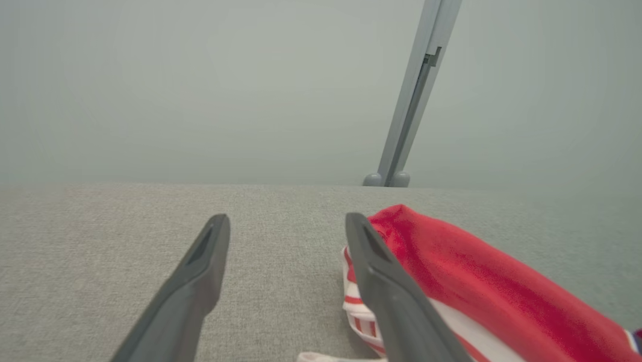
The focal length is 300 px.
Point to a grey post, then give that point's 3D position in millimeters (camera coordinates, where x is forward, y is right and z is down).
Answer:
(415, 90), at (622, 188, -179)

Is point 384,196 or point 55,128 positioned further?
point 55,128

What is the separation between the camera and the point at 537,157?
2.458ft

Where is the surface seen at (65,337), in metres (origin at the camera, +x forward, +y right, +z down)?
(0.146, -0.145, 0.089)

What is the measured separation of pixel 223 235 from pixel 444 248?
119mm

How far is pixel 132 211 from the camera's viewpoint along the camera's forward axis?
0.260m

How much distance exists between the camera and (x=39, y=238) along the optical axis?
0.697 feet

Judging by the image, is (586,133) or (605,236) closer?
(605,236)

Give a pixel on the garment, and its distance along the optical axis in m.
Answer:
(482, 308), 0.138 m

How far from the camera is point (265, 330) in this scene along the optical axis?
16.9 cm

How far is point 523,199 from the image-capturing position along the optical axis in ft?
1.294

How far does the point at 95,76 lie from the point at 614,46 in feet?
3.285

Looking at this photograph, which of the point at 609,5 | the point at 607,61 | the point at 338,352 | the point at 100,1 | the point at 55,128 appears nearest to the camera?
the point at 338,352

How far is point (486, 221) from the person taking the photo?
323 millimetres

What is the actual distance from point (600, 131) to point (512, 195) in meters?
0.552

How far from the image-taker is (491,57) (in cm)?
60.6

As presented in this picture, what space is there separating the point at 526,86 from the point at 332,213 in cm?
58.8

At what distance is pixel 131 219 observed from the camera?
0.813ft

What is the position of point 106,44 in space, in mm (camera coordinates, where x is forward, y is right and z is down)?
(462, -351, -224)
